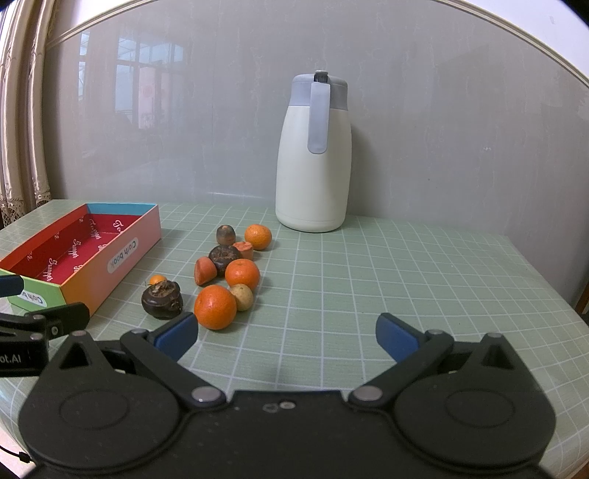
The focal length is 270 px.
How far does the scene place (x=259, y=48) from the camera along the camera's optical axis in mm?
453

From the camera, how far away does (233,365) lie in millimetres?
220

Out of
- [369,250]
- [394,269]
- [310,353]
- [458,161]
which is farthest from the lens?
[458,161]

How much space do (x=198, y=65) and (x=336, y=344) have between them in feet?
1.960

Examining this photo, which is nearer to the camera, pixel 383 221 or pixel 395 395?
pixel 395 395

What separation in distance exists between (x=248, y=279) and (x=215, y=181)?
1.221ft

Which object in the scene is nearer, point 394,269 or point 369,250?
point 394,269

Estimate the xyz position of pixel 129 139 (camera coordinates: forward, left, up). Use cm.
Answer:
(57.1, 40.3, 28.0)

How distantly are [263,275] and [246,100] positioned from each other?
38.1 centimetres

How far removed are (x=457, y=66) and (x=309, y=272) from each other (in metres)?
0.539

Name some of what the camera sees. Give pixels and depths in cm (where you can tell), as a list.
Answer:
- empty colourful box (92, 265): 24.7 cm
- small yellowish fruit (242, 297): 27.5 cm
- white thermos jug (313, 155)

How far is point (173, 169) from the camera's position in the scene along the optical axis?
23.33 inches

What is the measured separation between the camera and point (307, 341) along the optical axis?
252 millimetres

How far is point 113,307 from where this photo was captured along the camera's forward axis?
266 millimetres

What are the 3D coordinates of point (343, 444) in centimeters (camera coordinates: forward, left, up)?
(4.1, -1.0, -3.6)

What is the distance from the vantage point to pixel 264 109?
1.681 ft

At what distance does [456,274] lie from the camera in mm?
372

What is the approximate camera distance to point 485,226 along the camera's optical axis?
54.3 cm
